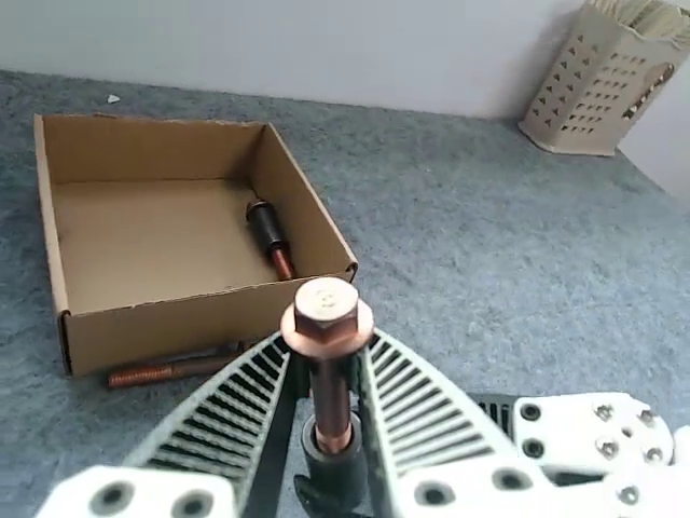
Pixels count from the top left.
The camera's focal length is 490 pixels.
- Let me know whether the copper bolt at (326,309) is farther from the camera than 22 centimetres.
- no
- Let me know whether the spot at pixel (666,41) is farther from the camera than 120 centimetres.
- no
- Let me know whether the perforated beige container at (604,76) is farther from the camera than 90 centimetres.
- no
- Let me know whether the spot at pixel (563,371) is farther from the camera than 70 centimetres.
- no
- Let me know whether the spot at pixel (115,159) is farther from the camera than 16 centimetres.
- yes
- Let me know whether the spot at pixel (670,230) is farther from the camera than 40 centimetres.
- yes
